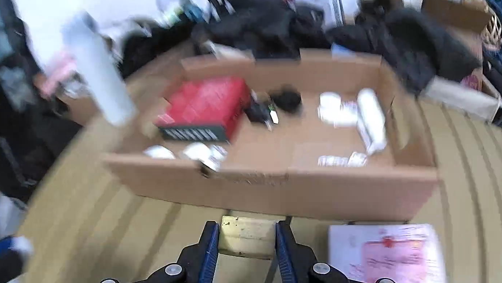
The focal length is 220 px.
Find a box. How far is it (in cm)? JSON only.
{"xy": [273, 185], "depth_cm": 16.7}
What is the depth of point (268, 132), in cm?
28.1
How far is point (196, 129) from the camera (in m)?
0.266
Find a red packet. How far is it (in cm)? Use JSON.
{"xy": [202, 106], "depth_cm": 28.2}
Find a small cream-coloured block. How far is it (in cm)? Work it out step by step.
Location: (247, 236)
Edge pixels: (245, 257), (249, 217)
Size in pixels = √((249 − 245)² + (257 − 217)²) = 40 px
Real size ≈ 2.3 cm
Depth = focal length × real size ÷ size in pixels = 220 × 2.3 ÷ 40 = 12.6 cm
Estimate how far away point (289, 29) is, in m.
0.408
